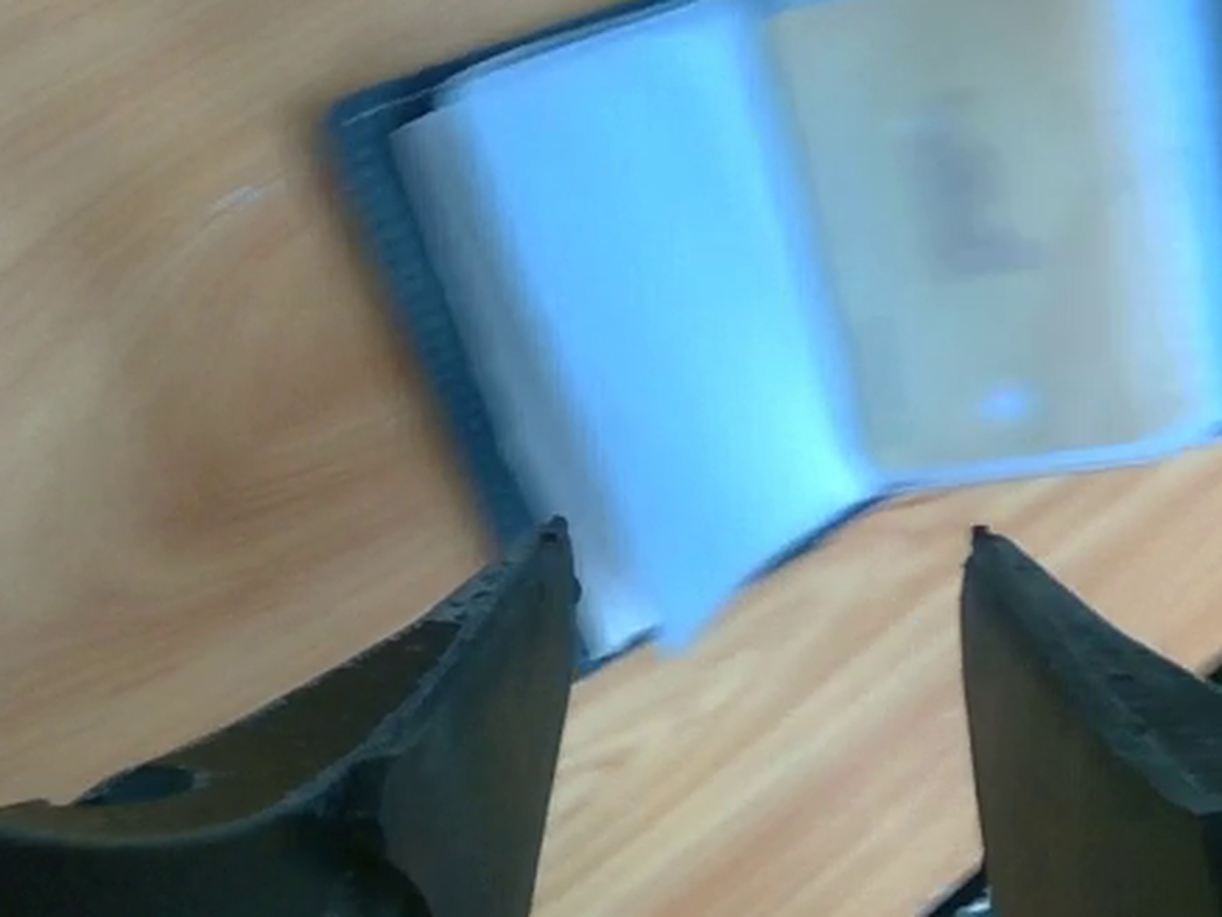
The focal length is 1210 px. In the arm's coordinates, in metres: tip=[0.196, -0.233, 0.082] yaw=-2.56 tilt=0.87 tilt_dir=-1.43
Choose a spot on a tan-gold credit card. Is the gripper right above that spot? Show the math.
Tan-gold credit card: at (952, 65)
Going straight down, the gripper lands at: (608, 472)
Offset right in the picture ~ 0.051 m
Offset up in the picture ~ 0.068 m
Picture right, in the arm's axes = (cos(yaw), sin(yaw)) = (cos(-2.56), sin(-2.56)) = (-0.836, -0.549)
Picture up, in the arm's axes = (-sin(yaw), cos(yaw)) = (0.549, -0.836)
Move = offset right * picture right + offset up * picture up = 0.051 * (-0.836, -0.549) + 0.068 * (0.549, -0.836) = (-0.005, -0.085) m
New position = tip + move = (0.196, -0.233) + (-0.005, -0.085) = (0.191, -0.318) m
Distance to move = sqrt((-0.005)**2 + (-0.085)**2) = 0.085 m
Lined up (within 0.02 m)? 0.085 >= 0.02, so no
